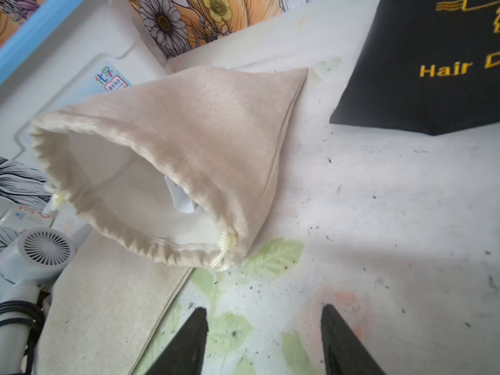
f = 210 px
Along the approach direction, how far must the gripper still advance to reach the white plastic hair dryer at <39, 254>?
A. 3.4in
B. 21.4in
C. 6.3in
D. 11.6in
C

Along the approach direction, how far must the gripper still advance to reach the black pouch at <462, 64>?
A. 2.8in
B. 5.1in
B

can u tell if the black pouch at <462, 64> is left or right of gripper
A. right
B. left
A

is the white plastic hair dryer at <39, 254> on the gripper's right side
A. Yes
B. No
B

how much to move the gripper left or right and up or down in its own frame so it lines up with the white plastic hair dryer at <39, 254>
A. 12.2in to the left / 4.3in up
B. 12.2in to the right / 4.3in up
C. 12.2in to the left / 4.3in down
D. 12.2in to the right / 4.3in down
C

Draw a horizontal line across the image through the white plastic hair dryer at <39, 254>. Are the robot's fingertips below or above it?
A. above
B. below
B

